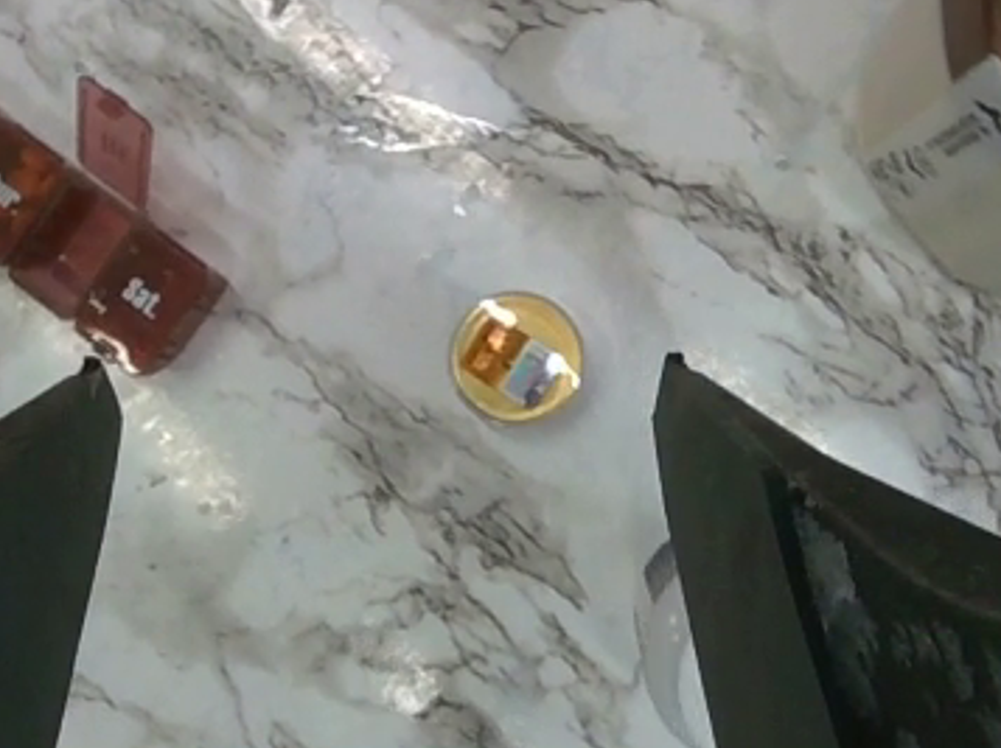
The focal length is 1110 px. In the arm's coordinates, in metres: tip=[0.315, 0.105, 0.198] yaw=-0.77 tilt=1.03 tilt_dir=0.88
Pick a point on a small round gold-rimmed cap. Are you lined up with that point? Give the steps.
Small round gold-rimmed cap: pixel (517, 348)
Where the gripper would land if lowered straight down: (489, 416)
Offset right in the picture ≈ 0.008 m
Offset up in the picture ≈ 0.019 m
Picture right, in the arm's axes = (cos(yaw), sin(yaw)) = (cos(-0.77), sin(-0.77)) = (0.718, -0.696)
Picture up, in the arm's axes = (-sin(yaw), cos(yaw)) = (0.696, 0.718)
Move = offset right · picture right + offset up · picture up = 0.008 · (0.718, -0.696) + 0.019 · (0.696, 0.718) = (0.019, 0.008) m
New position = tip + move = (0.315, 0.105) + (0.019, 0.008) = (0.334, 0.113) m
Distance to move = √(0.019² + 0.008²) = 0.021 m
Lined up (within 0.02 m)? 0.021 ≥ 0.02, so no
